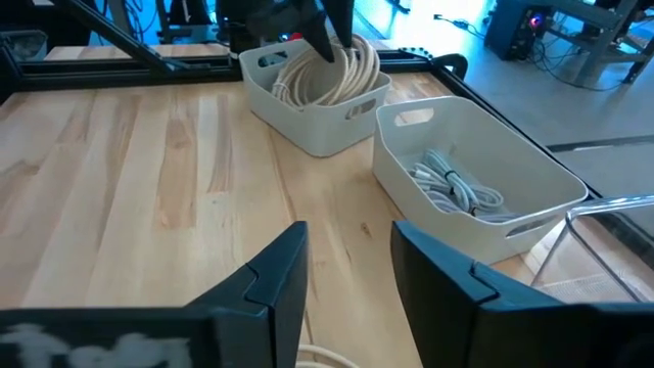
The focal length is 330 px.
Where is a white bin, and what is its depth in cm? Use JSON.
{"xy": [496, 158], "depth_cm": 39.2}
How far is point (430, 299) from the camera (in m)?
0.082
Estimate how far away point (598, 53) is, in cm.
262.6
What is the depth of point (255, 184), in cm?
39.3
